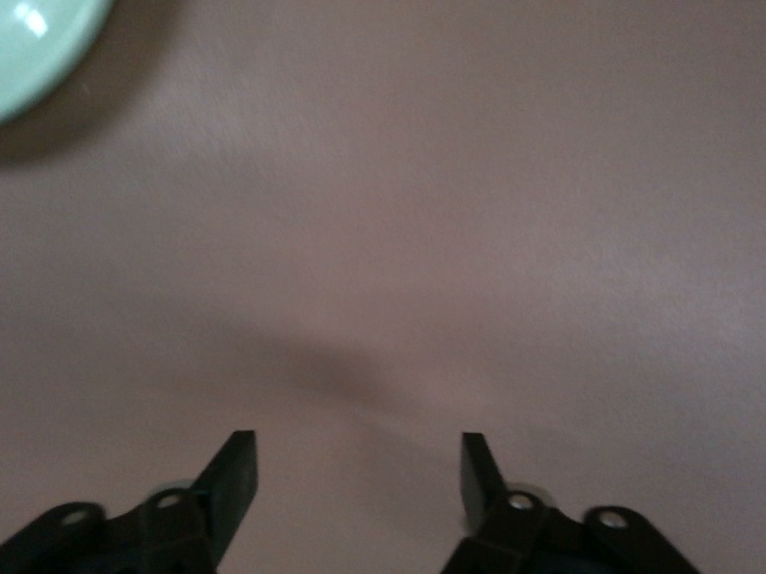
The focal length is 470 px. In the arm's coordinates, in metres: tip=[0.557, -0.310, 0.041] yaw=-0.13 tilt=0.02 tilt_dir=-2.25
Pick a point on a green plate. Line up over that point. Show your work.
Green plate: at (30, 47)
Going straight down, the gripper lands at: (365, 417)
Gap right in the image ≈ -0.125 m
Gap up in the image ≈ 0.157 m
Image right, in the arm's axes = (cos(yaw), sin(yaw)) = (cos(-0.13), sin(-0.13)) = (0.992, -0.130)
Image up, in the arm's axes = (-sin(yaw), cos(yaw)) = (0.130, 0.992)
Move = gap right * image right + gap up * image up = -0.125 * (0.992, -0.130) + 0.157 * (0.130, 0.992) = (-0.104, 0.172) m
Target = tip + move = (0.557, -0.310) + (-0.104, 0.172) = (0.453, -0.138) m
Length of the move = sqrt((-0.104)^2 + 0.172^2) = 0.201 m
Lined up before moving (within 0.02 m)? 0.201 >= 0.02, so no
